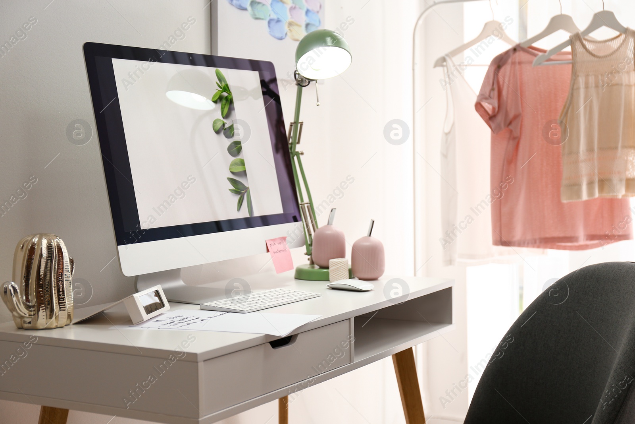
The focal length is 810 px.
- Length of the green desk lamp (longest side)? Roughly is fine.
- 2 feet
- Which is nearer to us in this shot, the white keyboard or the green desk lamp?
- The white keyboard
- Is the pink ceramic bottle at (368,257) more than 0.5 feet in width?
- Nope
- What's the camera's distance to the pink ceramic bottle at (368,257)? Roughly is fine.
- 6 feet
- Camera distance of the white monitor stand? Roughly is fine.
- 5 feet
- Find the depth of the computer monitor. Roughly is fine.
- 5 feet
